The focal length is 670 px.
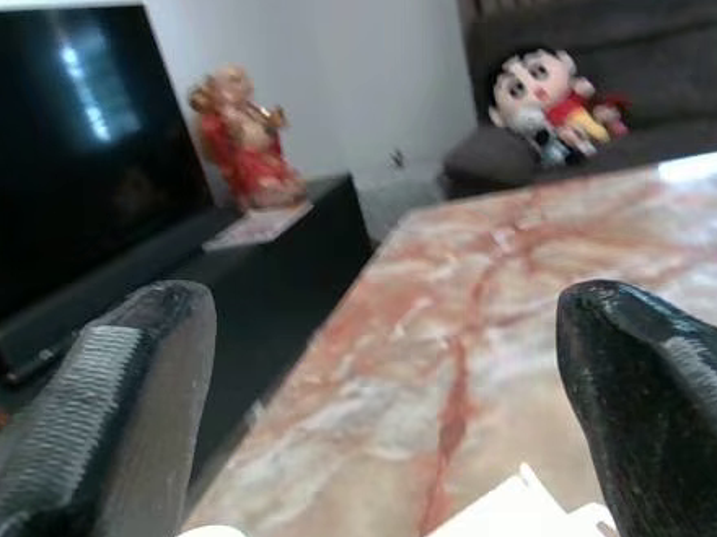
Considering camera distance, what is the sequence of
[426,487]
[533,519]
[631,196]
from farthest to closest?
[631,196], [426,487], [533,519]

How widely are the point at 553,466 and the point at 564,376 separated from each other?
10.65 inches

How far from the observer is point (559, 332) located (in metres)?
0.105

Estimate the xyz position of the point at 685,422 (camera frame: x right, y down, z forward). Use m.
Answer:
(0.033, 0.016, 0.069)

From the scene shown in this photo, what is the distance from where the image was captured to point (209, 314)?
99mm

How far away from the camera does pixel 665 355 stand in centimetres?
7.3

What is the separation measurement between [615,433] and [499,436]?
1.031 feet

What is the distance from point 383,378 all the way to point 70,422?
1.421 ft

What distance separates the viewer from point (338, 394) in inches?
19.00

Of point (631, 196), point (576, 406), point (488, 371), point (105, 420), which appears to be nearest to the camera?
point (105, 420)

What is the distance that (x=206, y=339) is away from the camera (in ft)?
0.312

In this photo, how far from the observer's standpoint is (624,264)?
0.551 m

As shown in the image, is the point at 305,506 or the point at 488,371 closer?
the point at 305,506

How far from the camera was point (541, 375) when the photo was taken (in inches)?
17.04

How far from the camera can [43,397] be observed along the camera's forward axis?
64 mm

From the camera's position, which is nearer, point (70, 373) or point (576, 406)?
point (70, 373)

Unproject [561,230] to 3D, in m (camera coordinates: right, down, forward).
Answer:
(0.203, -0.039, 0.668)

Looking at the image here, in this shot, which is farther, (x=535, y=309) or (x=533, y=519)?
(x=535, y=309)

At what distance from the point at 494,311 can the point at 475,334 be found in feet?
0.119

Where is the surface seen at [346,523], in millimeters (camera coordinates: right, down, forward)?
(-7, 135, 352)

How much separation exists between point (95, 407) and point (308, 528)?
12.67 inches

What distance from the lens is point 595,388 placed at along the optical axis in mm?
90
